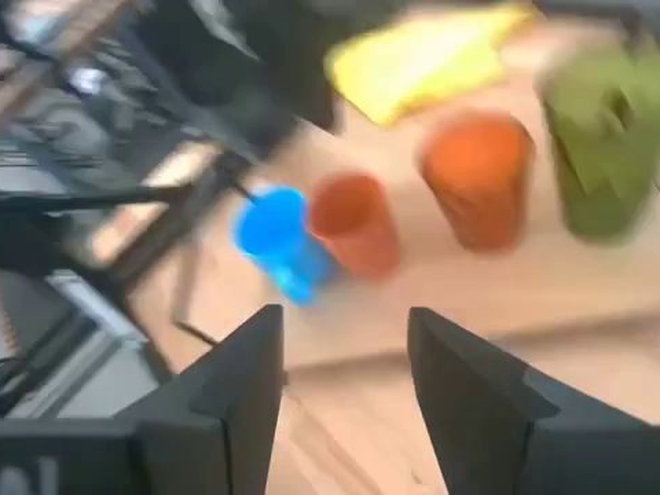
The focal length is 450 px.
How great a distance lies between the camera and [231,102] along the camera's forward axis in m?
0.664

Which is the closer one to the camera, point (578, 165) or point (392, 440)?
point (578, 165)

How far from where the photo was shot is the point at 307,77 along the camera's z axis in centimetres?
37.9

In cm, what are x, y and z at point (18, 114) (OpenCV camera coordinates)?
(-113.7, -48.4, 158.4)

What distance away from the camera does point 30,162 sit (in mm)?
1722

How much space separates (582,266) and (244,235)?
0.329 m

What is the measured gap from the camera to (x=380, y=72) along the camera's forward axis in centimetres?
72.8

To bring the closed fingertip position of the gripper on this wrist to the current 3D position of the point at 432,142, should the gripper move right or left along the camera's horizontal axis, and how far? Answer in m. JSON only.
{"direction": "right", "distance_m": 0.084}

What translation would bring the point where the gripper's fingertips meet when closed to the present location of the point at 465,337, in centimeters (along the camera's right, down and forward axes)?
(2.0, -0.1, -2.2)

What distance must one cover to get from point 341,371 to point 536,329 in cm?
19.5

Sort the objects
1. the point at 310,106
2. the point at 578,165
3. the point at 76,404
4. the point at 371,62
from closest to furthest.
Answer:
the point at 578,165
the point at 310,106
the point at 76,404
the point at 371,62

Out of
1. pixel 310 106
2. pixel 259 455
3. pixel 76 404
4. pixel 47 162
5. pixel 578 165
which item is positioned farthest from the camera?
pixel 47 162

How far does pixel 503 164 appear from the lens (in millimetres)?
413

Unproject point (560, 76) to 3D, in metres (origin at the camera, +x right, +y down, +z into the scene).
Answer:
(0.170, -0.127, 0.339)

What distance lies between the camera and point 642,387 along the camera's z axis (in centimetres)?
38.6

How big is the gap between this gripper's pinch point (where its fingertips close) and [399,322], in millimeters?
360

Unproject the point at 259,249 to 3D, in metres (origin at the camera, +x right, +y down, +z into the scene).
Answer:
(-0.077, 0.002, 0.484)

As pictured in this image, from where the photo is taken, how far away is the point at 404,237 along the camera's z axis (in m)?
0.511

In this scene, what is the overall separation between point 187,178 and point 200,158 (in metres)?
0.045

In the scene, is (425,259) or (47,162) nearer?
(425,259)

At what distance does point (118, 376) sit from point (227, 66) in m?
0.462

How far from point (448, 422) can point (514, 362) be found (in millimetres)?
18

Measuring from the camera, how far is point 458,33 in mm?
706

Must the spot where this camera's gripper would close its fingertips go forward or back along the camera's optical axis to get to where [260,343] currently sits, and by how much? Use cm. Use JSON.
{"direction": "back", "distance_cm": 3.0}

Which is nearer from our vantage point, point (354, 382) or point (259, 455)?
point (259, 455)

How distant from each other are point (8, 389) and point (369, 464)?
1.897ft

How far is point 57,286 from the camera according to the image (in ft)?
2.011
